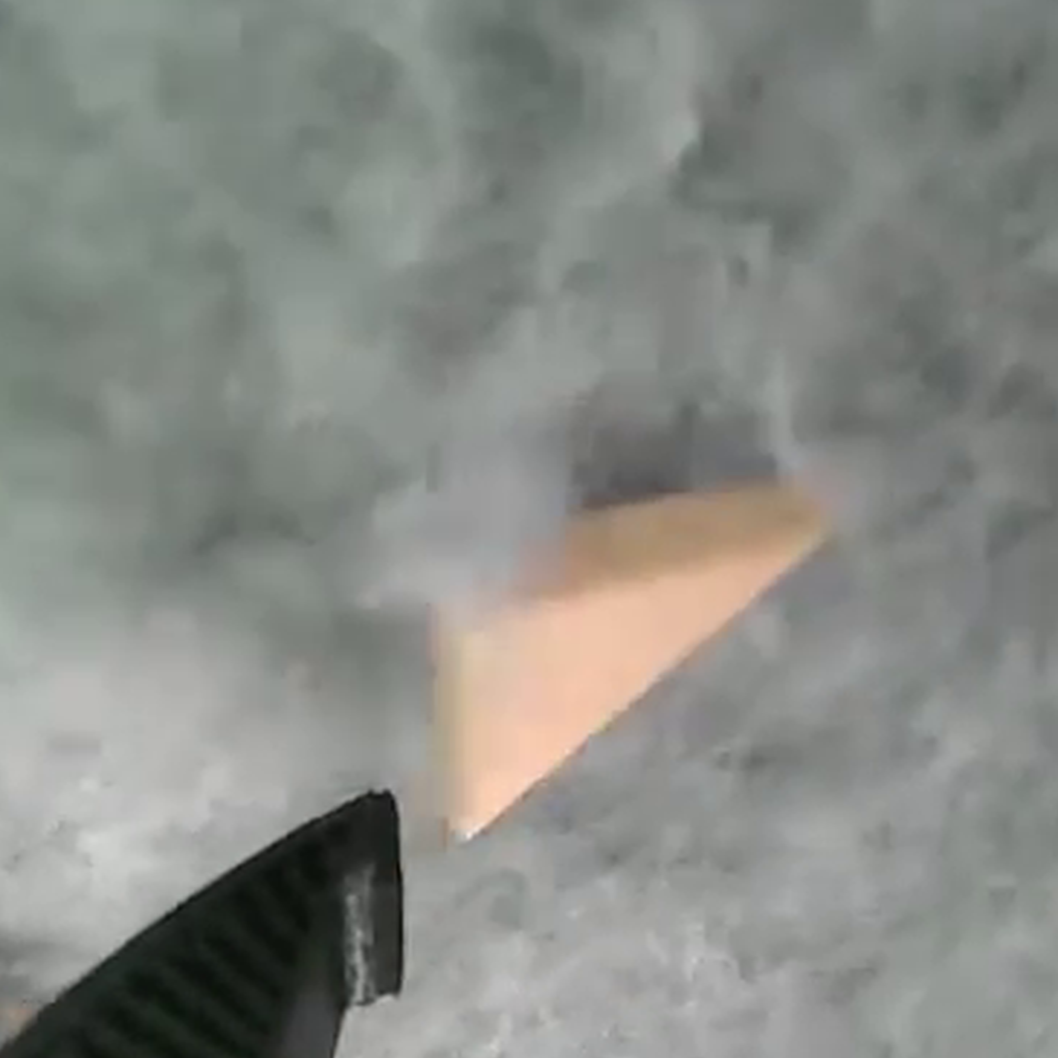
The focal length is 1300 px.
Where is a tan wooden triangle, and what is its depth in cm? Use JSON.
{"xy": [642, 581], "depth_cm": 12.0}
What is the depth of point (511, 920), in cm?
14.5
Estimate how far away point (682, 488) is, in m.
0.117
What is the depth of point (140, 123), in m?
0.098
